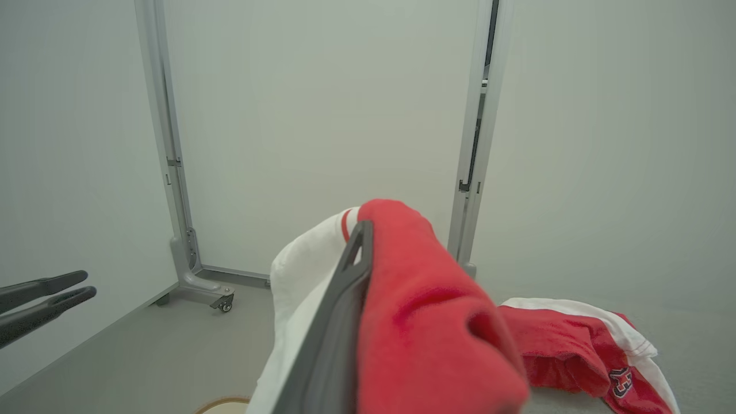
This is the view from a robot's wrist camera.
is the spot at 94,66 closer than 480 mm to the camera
No.
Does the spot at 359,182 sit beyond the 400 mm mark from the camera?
Yes.
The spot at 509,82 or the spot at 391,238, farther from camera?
The spot at 509,82.
